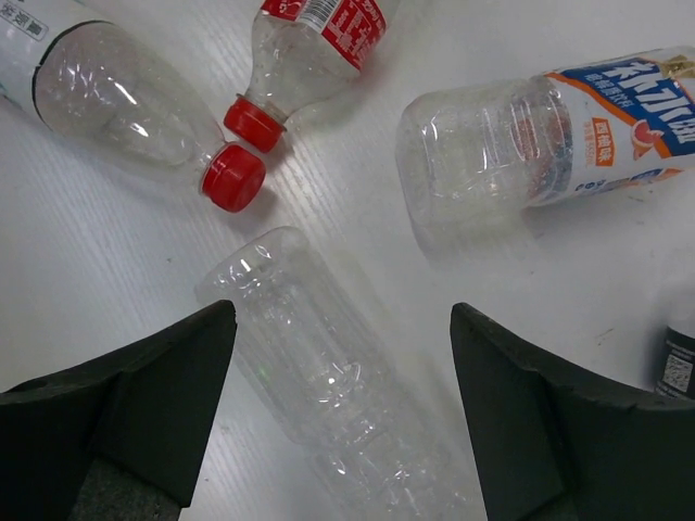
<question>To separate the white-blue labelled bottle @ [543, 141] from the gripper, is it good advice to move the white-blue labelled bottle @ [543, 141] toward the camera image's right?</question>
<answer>Yes</answer>
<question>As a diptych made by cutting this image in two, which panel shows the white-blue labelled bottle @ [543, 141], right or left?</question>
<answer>Right</answer>
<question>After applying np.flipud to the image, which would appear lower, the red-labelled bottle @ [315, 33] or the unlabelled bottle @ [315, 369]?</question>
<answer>The red-labelled bottle</answer>
